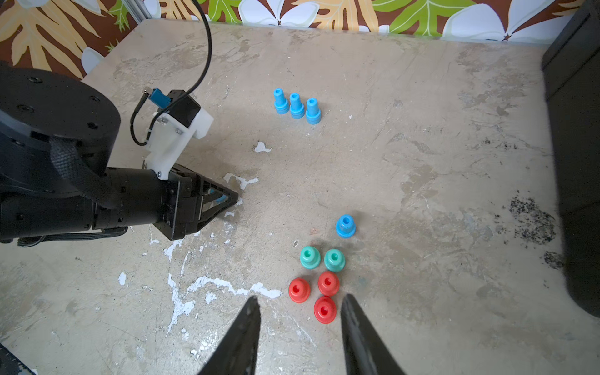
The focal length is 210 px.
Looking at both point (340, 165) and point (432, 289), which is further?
point (340, 165)

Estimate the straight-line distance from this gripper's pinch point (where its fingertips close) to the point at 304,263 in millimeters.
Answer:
175

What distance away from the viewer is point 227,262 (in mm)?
293

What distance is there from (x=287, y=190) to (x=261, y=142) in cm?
10.5

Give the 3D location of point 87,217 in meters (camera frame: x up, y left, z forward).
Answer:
(-0.025, 0.182, 0.181)

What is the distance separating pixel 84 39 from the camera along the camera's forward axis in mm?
574

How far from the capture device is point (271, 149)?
1.199 ft

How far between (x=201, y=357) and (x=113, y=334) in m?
0.127

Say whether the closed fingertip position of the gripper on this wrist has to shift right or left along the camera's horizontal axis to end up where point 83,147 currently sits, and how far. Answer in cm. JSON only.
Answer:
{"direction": "left", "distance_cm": 14.3}

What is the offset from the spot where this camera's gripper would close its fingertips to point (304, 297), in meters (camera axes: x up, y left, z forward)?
(-0.067, -0.006, 0.146)

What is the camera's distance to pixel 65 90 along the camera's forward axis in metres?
0.143

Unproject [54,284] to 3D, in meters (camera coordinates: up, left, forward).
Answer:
(-0.137, 0.365, 0.315)

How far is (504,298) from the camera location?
0.766 feet

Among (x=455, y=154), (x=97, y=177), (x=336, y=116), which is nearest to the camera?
(x=97, y=177)

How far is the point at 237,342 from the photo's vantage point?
6.8cm

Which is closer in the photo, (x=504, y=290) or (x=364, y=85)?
(x=504, y=290)

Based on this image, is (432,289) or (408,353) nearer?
(408,353)

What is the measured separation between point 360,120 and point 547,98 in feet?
0.937

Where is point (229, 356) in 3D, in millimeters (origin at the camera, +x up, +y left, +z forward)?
(-47, 20, 62)

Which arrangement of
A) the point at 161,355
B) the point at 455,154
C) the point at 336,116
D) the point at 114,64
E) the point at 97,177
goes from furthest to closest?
the point at 114,64 > the point at 336,116 > the point at 455,154 > the point at 161,355 > the point at 97,177

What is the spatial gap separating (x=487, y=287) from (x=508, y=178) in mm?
147

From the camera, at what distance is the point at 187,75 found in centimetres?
48.9

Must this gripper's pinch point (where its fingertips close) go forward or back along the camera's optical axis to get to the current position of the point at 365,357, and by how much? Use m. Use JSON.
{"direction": "back", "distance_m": 0.031}

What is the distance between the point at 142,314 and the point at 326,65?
0.500 metres

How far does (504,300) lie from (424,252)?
0.087m

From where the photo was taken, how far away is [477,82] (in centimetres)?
36.6

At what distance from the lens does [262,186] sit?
336 millimetres
